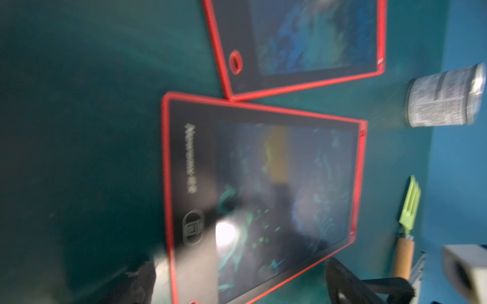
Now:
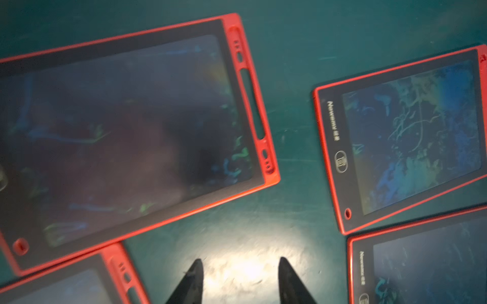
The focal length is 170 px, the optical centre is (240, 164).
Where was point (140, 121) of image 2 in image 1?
out of view
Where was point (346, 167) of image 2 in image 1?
out of view
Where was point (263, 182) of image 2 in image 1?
out of view
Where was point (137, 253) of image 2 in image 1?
out of view
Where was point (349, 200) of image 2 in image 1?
[237, 39]
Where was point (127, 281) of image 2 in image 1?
out of view
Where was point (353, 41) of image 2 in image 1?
out of view
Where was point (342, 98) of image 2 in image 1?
out of view
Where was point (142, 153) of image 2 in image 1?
out of view
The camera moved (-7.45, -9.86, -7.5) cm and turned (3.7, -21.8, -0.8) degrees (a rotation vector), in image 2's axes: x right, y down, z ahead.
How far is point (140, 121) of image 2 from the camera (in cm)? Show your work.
In image 1: out of view, so can't triangulate
Depth ≈ 13.9 cm
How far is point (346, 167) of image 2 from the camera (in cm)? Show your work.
In image 1: out of view, so can't triangulate
Depth ≈ 17.3 cm
